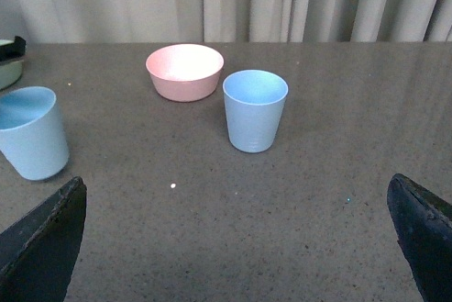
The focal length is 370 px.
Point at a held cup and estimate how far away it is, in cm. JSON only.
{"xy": [29, 131], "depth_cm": 35.7}
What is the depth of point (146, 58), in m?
0.699
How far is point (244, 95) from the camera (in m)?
0.477
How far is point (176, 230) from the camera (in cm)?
36.3
